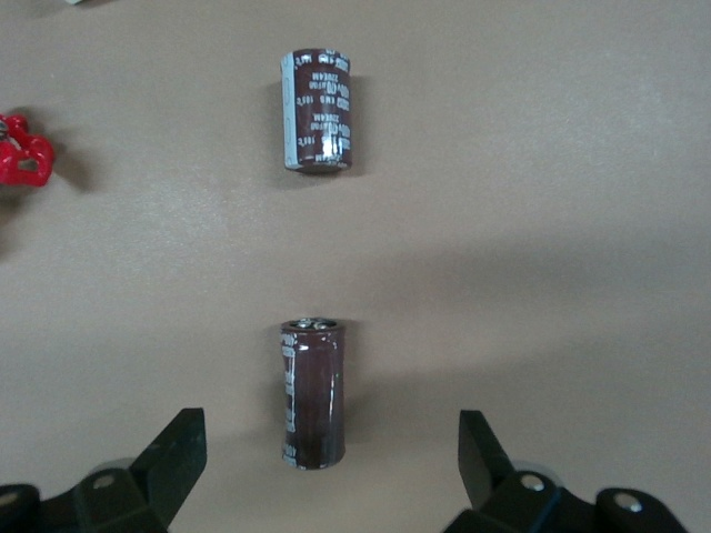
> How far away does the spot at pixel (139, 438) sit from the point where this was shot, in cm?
I'd estimate 21.3 centimeters.
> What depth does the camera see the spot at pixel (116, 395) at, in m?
Approximately 0.212 meters.
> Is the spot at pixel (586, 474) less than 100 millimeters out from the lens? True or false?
False.
